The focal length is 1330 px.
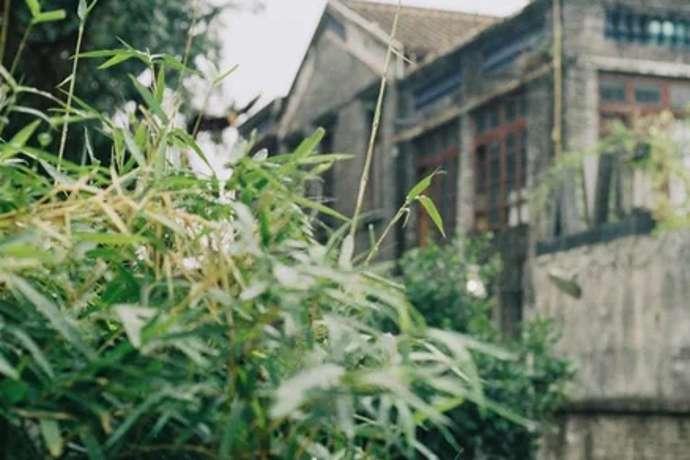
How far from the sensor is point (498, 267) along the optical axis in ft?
49.4

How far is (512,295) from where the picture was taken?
18468mm

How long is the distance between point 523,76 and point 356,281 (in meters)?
16.8

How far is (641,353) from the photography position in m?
14.2

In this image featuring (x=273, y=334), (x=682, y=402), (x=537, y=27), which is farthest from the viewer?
(x=537, y=27)

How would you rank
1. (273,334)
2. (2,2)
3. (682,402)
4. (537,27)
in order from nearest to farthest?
(273,334) < (682,402) < (2,2) < (537,27)

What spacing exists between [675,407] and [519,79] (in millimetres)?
6544

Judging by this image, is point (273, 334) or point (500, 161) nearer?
point (273, 334)

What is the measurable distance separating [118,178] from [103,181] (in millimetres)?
82

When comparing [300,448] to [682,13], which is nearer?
[300,448]

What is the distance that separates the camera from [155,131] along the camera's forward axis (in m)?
2.35

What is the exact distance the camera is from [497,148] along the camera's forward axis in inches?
763

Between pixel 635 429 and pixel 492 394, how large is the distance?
2303 millimetres

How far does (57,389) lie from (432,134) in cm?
1997

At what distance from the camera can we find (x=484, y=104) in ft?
64.5

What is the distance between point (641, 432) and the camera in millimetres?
14026

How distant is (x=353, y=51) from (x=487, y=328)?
12.0m

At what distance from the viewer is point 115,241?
1.94 metres

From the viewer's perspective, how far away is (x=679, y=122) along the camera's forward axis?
1612 cm

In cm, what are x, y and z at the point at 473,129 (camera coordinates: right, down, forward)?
(195, -152, 2012)

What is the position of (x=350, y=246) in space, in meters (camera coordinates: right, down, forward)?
(0.01, 0.03, 2.15)

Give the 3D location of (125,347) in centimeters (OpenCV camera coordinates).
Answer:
(-30, 16, 183)

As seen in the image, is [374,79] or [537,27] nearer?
[537,27]
